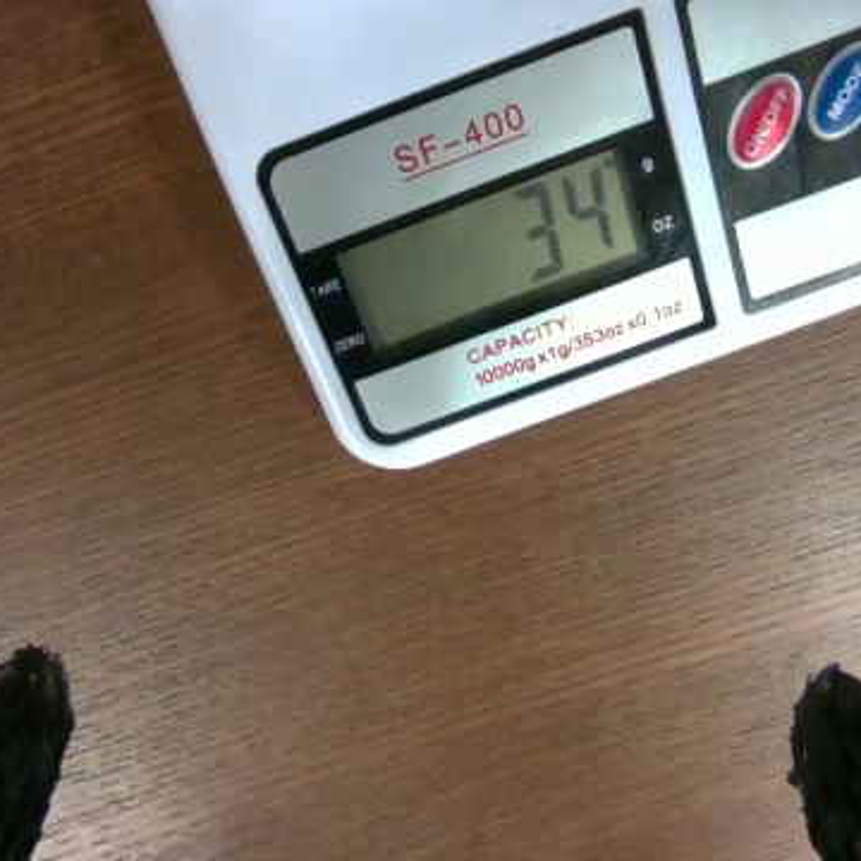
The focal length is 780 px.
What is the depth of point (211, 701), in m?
0.178
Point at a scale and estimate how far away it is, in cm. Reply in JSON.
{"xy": [570, 192], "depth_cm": 13.6}
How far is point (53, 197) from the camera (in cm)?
15.2
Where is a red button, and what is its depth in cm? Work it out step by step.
Position in the image: (766, 118)
Endpoints: (737, 107), (792, 135)
Apparent size = √((792 − 737)² + (135 − 107)²) = 62 px
Real size ≈ 1.1 cm
Distance from the camera = focal length × real size ÷ apparent size = 780 × 1.1 ÷ 62 = 13.8 cm
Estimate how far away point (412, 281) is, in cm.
13.9
